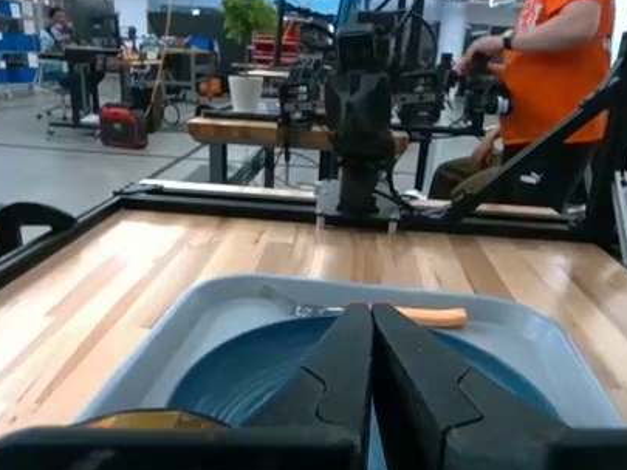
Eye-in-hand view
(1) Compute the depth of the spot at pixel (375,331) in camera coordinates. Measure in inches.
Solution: roughly 3.5 in
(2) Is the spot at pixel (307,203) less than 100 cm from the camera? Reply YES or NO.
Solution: YES
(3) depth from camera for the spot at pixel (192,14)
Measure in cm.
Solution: roughly 526.8 cm
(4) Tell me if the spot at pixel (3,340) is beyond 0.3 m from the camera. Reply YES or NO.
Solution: YES
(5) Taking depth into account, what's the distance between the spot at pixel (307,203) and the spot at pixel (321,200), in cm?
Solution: roughly 2.4 cm
